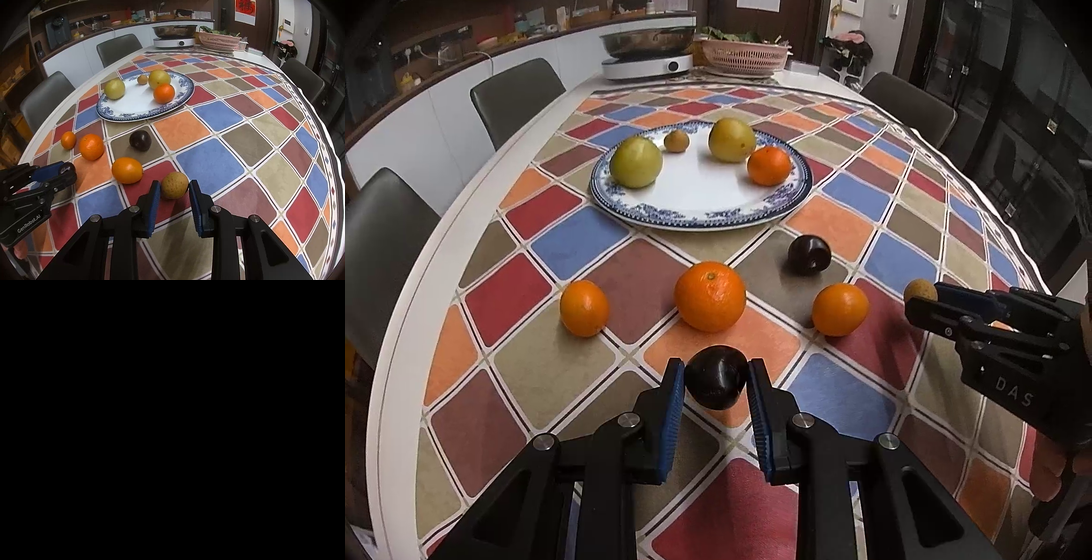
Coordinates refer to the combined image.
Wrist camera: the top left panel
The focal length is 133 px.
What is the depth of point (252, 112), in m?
0.223
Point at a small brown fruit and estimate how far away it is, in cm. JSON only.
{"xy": [174, 184], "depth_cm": 11.5}
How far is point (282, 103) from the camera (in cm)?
24.5
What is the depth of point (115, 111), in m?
0.235
